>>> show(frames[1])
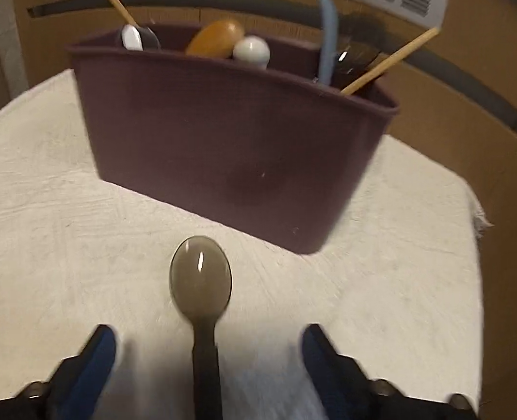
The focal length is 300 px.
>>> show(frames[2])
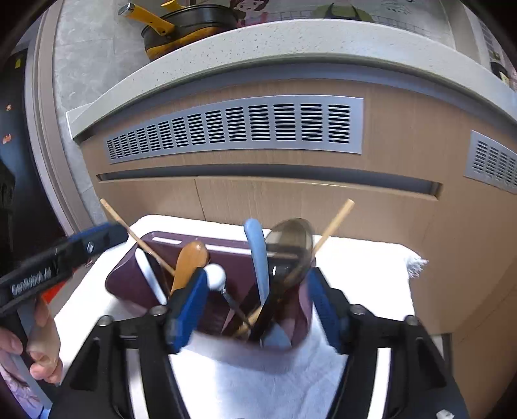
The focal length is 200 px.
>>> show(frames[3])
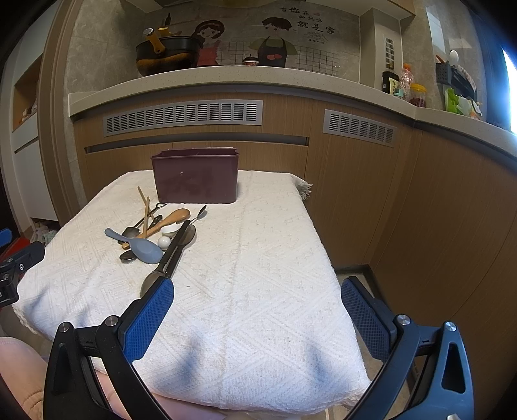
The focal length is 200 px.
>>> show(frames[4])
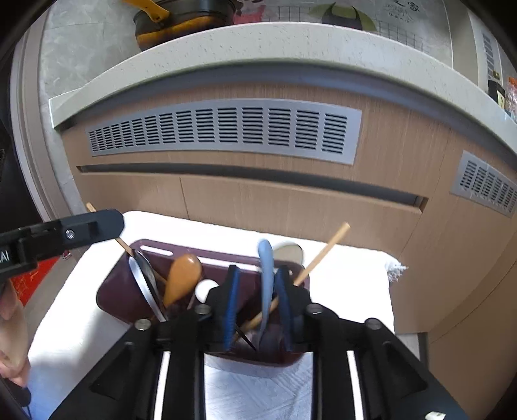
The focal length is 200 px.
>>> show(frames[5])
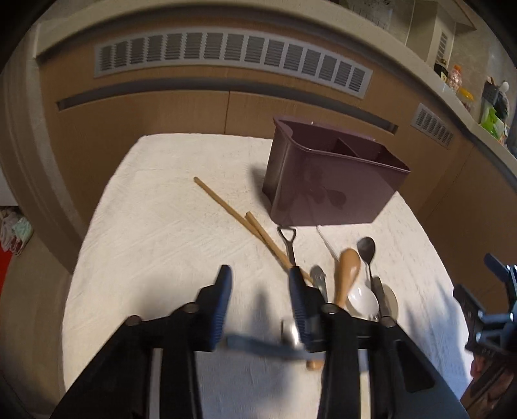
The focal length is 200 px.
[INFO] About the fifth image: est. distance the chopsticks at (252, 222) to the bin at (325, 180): 4 inches
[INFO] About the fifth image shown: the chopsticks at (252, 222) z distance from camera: 9 inches
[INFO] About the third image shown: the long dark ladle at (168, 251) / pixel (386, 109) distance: 29 inches
